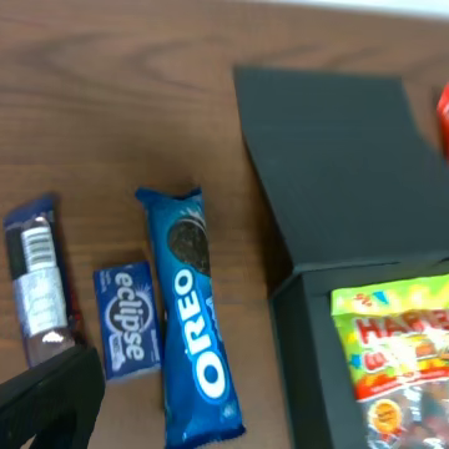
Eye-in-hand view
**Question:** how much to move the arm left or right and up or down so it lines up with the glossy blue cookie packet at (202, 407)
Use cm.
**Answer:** left: 5.2cm, down: 14.6cm

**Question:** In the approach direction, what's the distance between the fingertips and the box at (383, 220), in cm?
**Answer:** 21.3cm

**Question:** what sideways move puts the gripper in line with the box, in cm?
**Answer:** right: 7.7cm

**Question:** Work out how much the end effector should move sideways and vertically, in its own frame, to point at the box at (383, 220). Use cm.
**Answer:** right: 7.7cm, down: 6.2cm

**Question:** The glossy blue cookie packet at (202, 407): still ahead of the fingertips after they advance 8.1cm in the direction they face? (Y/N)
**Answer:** Y

